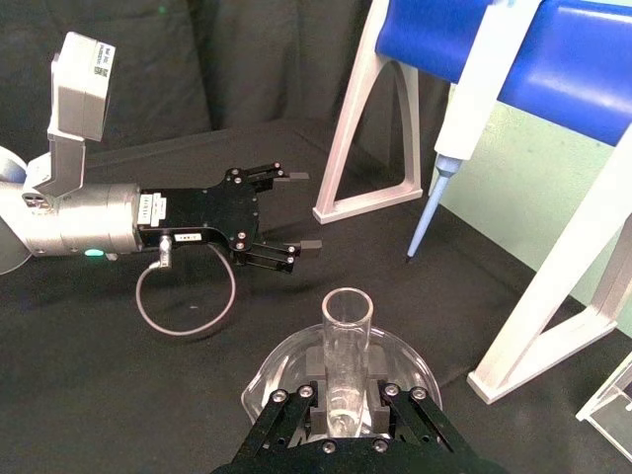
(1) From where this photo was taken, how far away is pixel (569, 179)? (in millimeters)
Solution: 661 millimeters
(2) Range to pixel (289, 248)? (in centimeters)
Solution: 33 centimeters
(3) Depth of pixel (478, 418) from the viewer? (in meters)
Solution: 0.31 meters
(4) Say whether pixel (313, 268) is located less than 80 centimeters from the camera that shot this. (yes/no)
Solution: yes
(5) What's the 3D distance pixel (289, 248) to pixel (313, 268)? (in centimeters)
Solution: 12 centimeters
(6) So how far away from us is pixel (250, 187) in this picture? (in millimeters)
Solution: 347 millimeters
